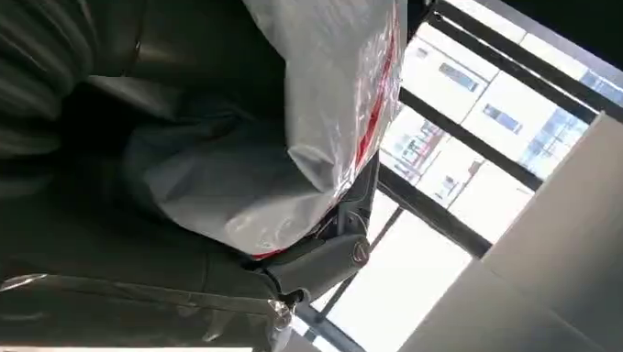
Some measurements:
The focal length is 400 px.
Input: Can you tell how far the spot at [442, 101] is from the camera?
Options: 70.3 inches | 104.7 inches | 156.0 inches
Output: 104.7 inches
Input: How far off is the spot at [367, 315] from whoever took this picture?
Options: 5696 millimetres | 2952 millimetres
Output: 2952 millimetres
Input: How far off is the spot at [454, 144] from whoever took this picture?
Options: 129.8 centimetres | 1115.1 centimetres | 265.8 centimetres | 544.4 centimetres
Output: 265.8 centimetres
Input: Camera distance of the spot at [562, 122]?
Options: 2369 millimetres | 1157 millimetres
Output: 2369 millimetres
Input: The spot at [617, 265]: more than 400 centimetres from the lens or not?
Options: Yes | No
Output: No
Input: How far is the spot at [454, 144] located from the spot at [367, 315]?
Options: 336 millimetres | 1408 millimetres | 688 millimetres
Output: 1408 millimetres
